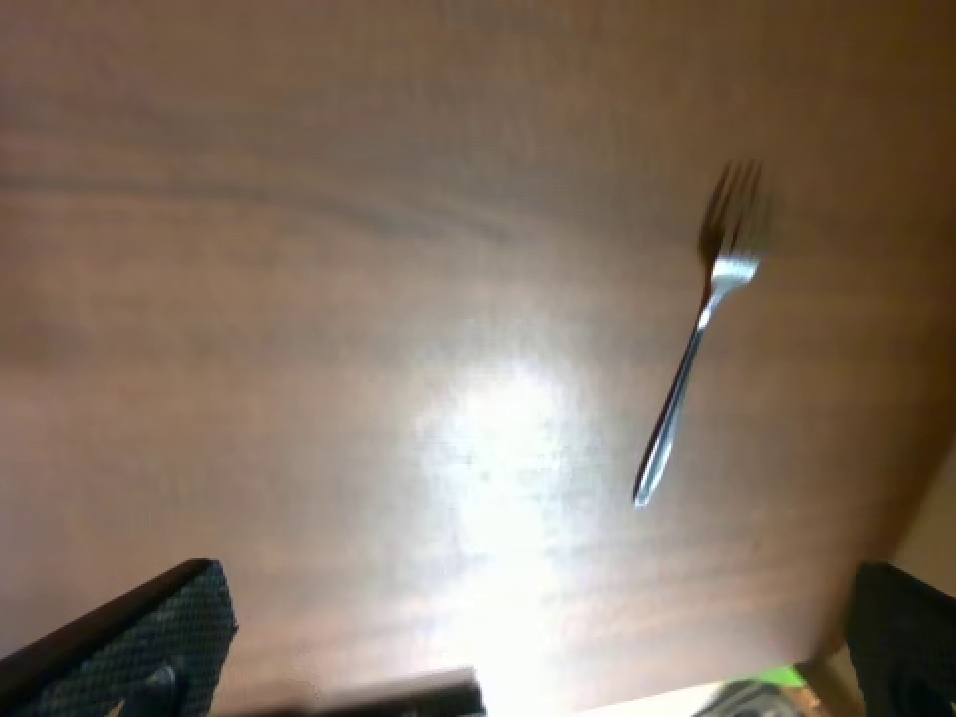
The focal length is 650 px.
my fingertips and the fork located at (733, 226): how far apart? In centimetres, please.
27.9 cm
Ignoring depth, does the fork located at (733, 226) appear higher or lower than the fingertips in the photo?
higher
